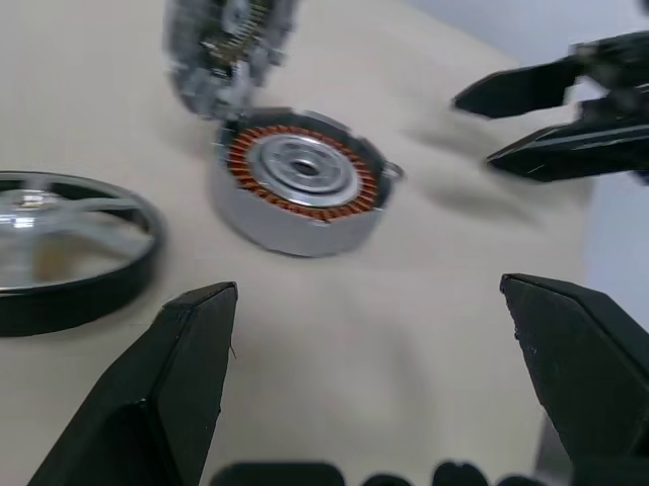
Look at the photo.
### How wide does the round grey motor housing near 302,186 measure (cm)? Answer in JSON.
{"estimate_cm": 7.9}

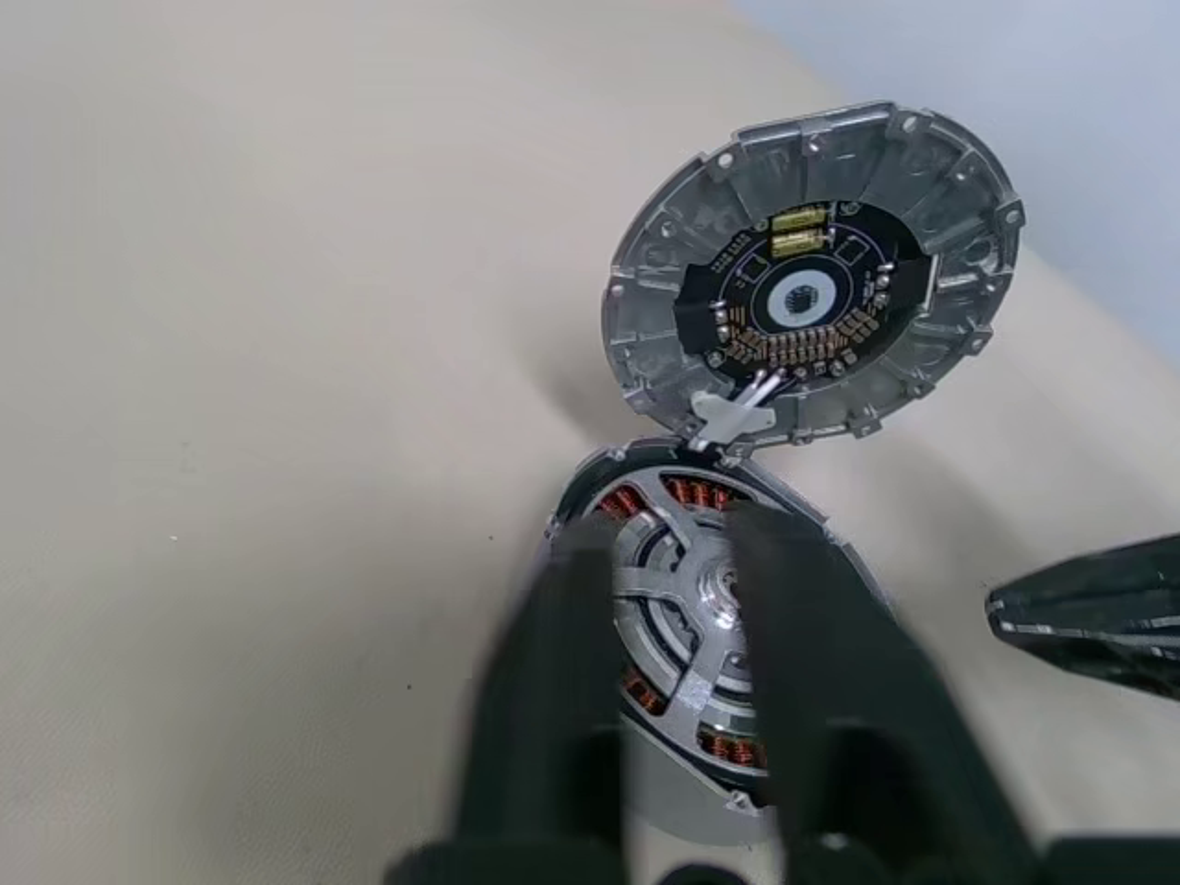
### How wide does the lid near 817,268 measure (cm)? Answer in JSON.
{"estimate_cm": 8.7}

